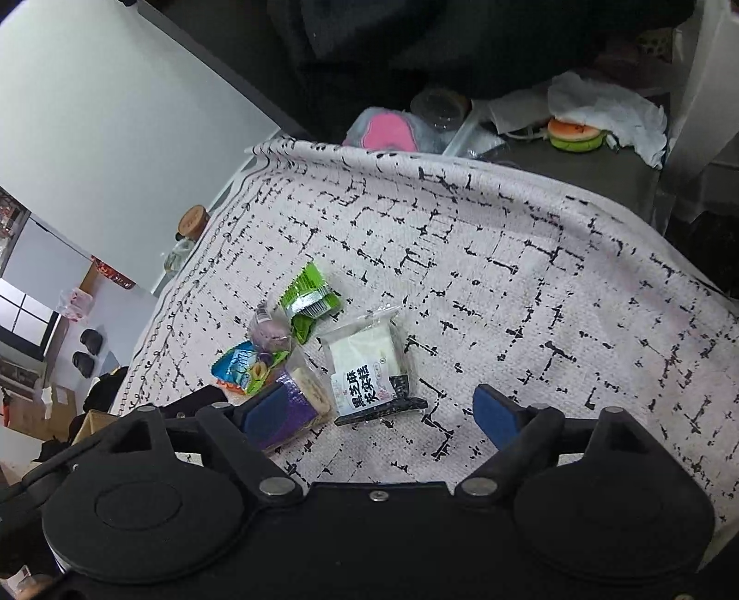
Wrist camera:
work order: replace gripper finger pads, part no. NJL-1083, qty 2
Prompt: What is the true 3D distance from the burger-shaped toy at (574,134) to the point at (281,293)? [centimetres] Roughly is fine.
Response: 32

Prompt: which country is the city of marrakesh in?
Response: morocco

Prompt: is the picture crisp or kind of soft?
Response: it's a bit soft and grainy, though the main items are still easy to make out.

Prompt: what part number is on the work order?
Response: the part number is NJL-1083.

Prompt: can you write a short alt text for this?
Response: robot gripper above a small group of packaged snacks on a black and white cloth.

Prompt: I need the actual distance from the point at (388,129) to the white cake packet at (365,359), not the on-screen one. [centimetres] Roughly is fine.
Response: 21

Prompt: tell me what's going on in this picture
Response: a black gripper with two fingers is reaching over a few wrapped snacks on a white cloth with black broken-line markings, in a cluttered room.

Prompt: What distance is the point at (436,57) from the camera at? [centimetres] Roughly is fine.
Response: 22

